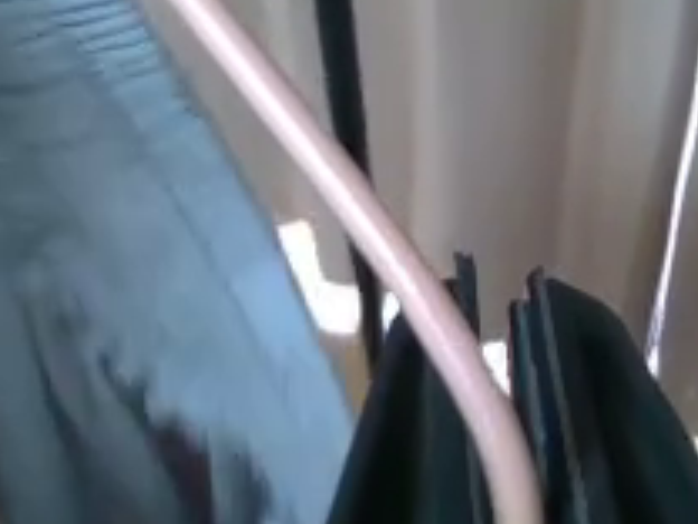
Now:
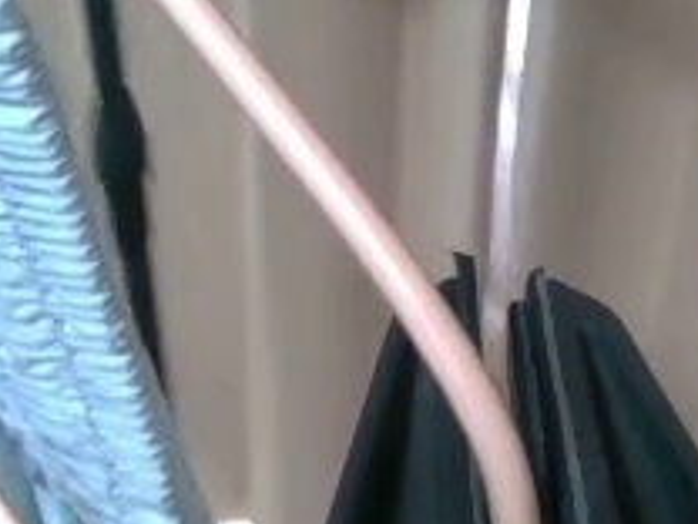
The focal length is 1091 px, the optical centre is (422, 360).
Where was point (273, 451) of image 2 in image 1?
[431, 173]
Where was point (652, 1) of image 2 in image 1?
out of view
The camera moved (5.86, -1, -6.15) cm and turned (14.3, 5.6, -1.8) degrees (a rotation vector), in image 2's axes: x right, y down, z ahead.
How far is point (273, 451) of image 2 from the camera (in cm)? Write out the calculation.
In image 1: (431, 173)
Lens distortion: small
With the camera's turn undone = (431, 173) rotated by (-14.3, -5.6, 1.8) degrees = (326, 446)
Disparity in x = 326 - 273 = 53 px
Pixels from centre = 326 - 422 = -96 px
Depth = (focal length * move right - pixels from centre * move ahead) / disparity = (1091 * 5.86 - (-96) * (-6.15)) / 53 = (6393.26 - 590.4) / 53 = 5802.86 / 53 = 109.5 cm
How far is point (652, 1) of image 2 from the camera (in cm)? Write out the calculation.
In image 1: out of view, so can't triangulate
Estimated depth ~ 64.9 cm
